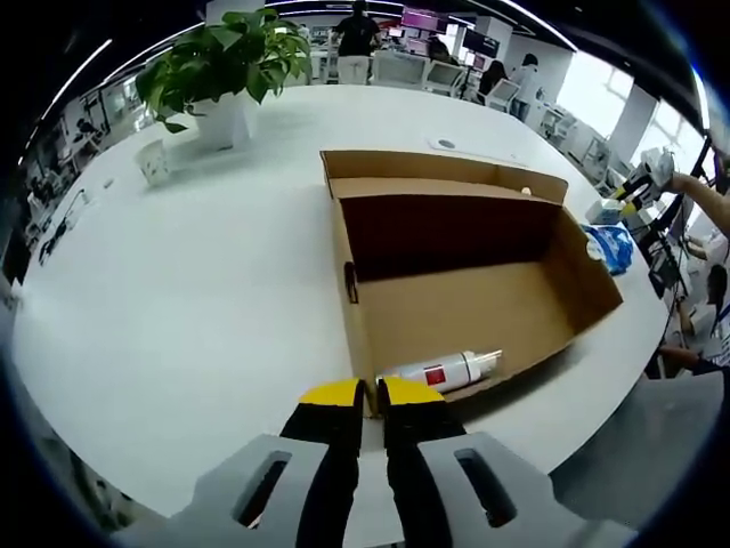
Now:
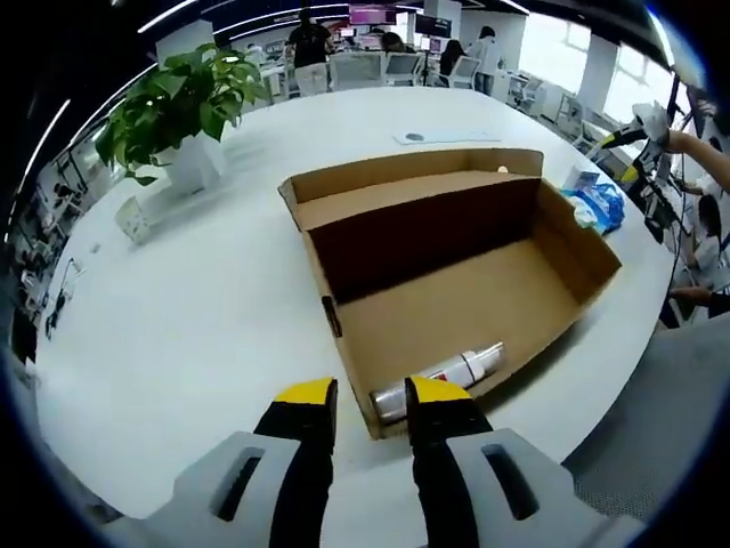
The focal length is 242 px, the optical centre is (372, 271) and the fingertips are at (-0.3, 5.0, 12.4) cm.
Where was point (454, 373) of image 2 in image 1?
[453, 370]
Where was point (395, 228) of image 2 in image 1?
[422, 218]
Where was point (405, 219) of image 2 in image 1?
[433, 212]
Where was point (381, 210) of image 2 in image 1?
[412, 197]
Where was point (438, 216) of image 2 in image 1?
[463, 217]
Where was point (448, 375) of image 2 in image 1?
[447, 370]
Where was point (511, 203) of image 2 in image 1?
[529, 224]
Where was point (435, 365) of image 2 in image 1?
[437, 358]
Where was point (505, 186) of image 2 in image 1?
[528, 205]
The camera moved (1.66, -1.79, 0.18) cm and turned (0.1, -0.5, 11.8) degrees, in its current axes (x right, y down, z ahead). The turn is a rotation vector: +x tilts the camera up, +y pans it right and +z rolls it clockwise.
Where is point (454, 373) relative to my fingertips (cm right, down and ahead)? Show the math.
Match in image 1: (453, 370)
Lens distortion: too large to triangulate
Depth ≈ 17.0 cm
Right of the camera ≈ 6.4 cm
Down from the camera ≈ 8.1 cm
Offset = (right, down, depth) - fingertips = (6.4, 8.1, 17.0) - (-0.3, 5.0, 12.4) = (6.7, 3.1, 4.6) cm
If I closed now, would that point be between the fingertips? no
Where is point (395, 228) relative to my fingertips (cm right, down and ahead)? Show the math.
Match in image 1: (422, 218)
Lens distortion: too large to triangulate
Depth ≈ 21.2 cm
Right of the camera = (x - centre x) × depth / focal length = (395 - 372) × 21.2 / 242 = 2.0 cm
Down from the camera = (y - centre y) × depth / focal length = (228 - 271) × 21.2 / 242 = -3.8 cm
Offset = (right, down, depth) - fingertips = (2.0, -3.8, 21.2) - (-0.3, 5.0, 12.4) = (2.3, -8.8, 8.8) cm
If I closed now, would that point be between the fingertips? no
